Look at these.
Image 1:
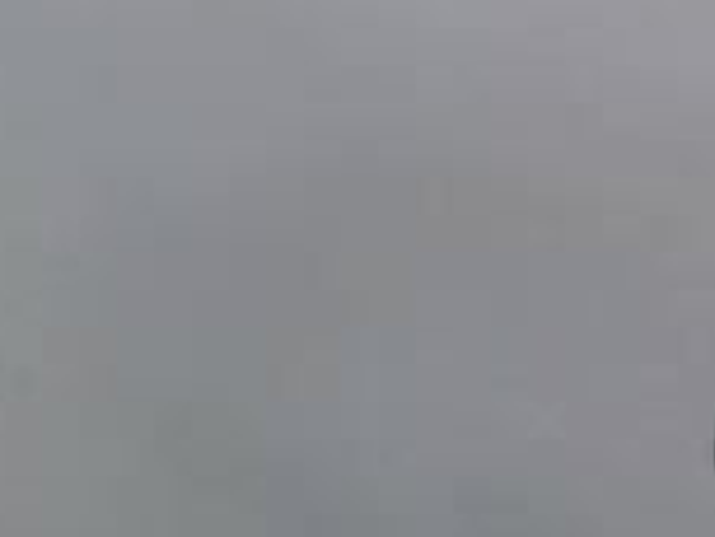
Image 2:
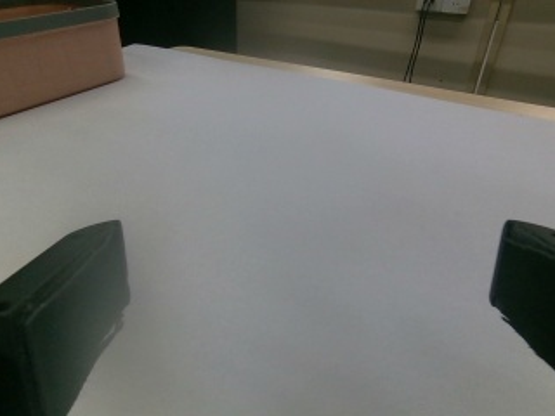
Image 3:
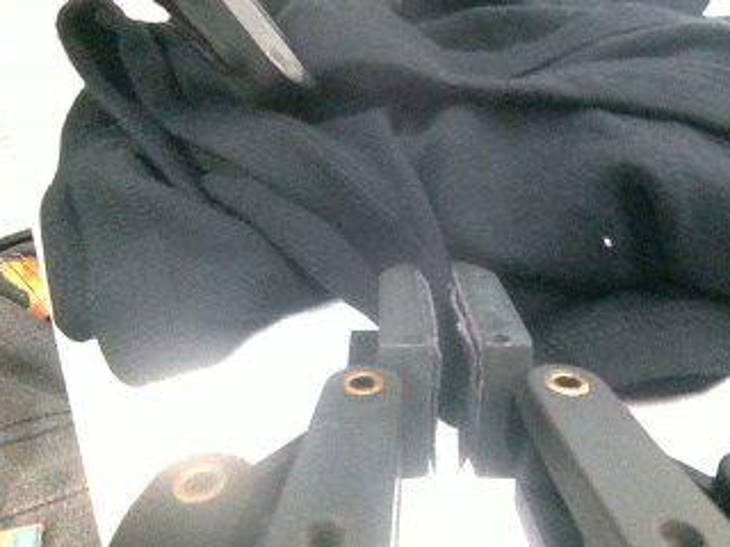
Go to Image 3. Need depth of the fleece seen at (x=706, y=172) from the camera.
approximately 9.7 cm

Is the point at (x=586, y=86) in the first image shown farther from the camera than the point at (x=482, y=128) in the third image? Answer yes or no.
yes

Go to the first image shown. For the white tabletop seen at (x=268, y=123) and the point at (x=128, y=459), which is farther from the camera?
the white tabletop seen at (x=268, y=123)

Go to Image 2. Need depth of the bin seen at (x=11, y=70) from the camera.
approximately 37.9 cm

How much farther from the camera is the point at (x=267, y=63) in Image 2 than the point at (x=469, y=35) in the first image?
27.9 cm

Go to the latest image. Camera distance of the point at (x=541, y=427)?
approximately 6.4 cm

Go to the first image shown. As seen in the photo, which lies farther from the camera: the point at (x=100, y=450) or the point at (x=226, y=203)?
the point at (x=226, y=203)

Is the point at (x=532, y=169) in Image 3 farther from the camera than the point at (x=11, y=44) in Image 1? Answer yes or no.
no

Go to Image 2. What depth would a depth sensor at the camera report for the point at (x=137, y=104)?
approximately 42.1 cm

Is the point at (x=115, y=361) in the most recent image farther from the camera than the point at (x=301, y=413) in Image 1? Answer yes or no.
no

